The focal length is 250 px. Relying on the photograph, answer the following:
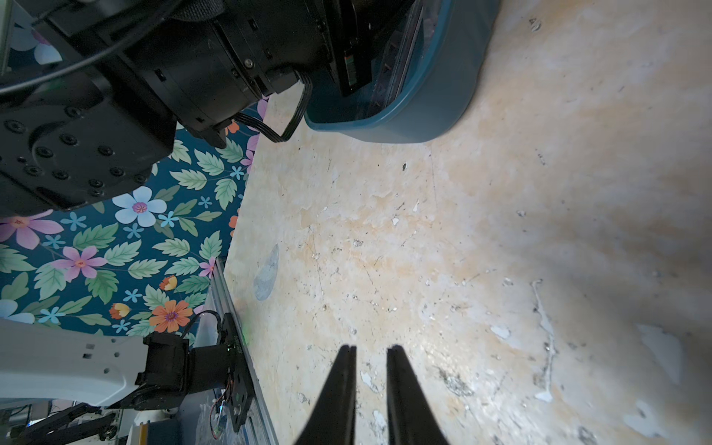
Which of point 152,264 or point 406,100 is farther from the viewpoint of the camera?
point 152,264

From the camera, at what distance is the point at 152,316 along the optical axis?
2.090ft

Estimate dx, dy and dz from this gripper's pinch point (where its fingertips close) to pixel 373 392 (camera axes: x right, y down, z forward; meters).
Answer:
(0.004, 0.087, 0.114)

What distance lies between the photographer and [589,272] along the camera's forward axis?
4.83 inches

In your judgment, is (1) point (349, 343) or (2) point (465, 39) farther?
(1) point (349, 343)

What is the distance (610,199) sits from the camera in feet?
0.40

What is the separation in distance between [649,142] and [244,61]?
0.660ft

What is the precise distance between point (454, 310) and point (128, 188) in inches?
8.29

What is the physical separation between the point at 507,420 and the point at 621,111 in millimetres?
162

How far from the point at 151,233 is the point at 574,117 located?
2.540 ft

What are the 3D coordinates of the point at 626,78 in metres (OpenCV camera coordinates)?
(0.129, -0.064, 0.123)

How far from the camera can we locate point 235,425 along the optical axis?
38.2cm

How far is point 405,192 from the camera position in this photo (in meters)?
0.22

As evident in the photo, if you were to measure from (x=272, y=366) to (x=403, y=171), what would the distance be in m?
0.31

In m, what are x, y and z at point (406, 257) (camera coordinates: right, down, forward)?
(0.032, 0.032, 0.206)

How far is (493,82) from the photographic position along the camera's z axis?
17.4 centimetres

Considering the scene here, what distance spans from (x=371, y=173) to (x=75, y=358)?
1.251 feet

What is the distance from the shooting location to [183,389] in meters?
0.37

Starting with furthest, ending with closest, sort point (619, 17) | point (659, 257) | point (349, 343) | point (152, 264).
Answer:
point (152, 264) → point (349, 343) → point (619, 17) → point (659, 257)

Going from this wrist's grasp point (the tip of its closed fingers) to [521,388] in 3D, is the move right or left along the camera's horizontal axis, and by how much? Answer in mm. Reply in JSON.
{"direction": "right", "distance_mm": 83}

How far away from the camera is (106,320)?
1.916 feet

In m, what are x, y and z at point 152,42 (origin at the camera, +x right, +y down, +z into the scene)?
(-0.100, -0.076, 0.115)

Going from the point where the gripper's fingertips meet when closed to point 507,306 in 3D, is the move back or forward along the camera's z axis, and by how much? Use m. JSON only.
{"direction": "forward", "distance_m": 0.051}

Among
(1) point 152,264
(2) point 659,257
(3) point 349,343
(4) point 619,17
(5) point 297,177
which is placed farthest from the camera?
(1) point 152,264

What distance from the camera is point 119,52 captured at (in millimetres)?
113

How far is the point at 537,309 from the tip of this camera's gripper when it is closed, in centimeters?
10.1

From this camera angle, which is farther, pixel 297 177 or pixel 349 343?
pixel 297 177
